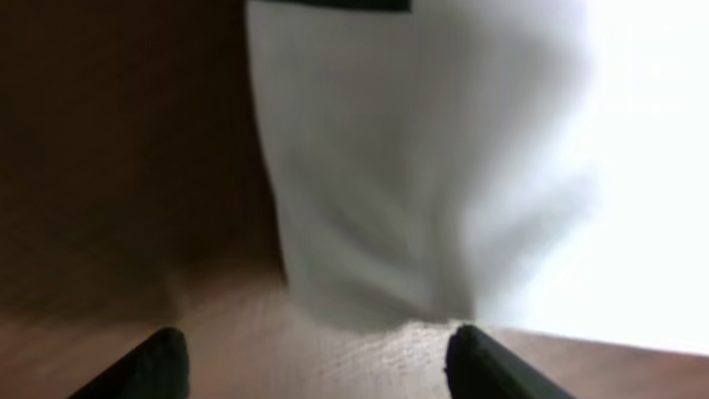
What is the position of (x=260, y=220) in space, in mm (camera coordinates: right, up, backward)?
(-20, -4, -94)

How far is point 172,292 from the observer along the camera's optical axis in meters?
0.10

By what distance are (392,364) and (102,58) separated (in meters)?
0.09

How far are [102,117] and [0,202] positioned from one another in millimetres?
27

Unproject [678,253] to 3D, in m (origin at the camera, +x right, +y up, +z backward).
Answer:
(0.072, -0.012, -0.107)

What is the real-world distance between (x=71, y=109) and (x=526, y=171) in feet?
0.29

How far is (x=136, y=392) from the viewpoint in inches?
2.68

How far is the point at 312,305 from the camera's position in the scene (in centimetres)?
10.3

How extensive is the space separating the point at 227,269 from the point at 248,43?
4.7 centimetres

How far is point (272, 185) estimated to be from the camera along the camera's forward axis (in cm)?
9.1

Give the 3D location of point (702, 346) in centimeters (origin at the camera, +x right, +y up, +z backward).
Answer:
(8.8, -3.7, -12.3)

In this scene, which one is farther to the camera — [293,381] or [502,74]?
[293,381]

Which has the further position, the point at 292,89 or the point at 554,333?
the point at 554,333

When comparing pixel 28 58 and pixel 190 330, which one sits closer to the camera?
pixel 28 58

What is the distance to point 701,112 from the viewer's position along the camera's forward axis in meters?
0.10

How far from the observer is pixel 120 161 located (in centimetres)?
8.5

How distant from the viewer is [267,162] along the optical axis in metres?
0.09

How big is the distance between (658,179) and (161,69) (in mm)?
102

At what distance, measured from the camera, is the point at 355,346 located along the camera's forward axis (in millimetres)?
110

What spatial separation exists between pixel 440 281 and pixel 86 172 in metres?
0.08

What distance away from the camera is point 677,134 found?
0.10m
